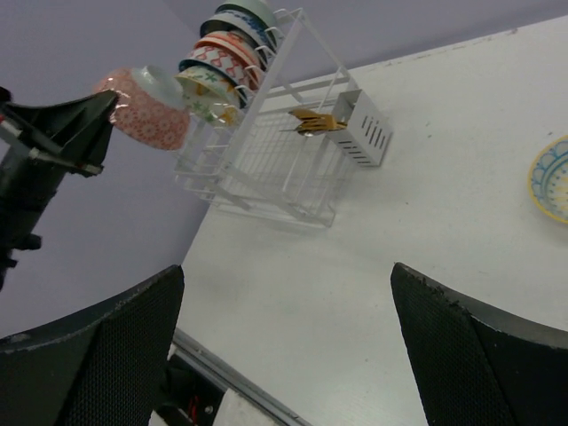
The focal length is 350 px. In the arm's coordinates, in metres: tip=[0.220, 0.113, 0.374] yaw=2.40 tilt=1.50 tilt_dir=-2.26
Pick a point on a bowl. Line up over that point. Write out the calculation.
Bowl: at (548, 169)
Spot straight below the gripper: (500, 378)
Error right in the picture ≈ 0.129 m
Error up in the picture ≈ 0.217 m
Picture right, in the arm's axes = (cos(yaw), sin(yaw)) = (cos(2.40), sin(2.40)) = (-0.737, 0.675)
Picture up, in the arm's axes = (-sin(yaw), cos(yaw)) = (-0.675, -0.737)
Move = error right × picture right + error up × picture up = 0.129 × (-0.737, 0.675) + 0.217 × (-0.675, -0.737) = (-0.242, -0.073) m
Target = tip + move = (0.220, 0.113) + (-0.242, -0.073) = (-0.022, 0.040) m
Length of the move = √((-0.242)² + (-0.073)²) = 0.253 m
Lined up to begin with (within 0.02 m)? 0.253 ≥ 0.02, so no
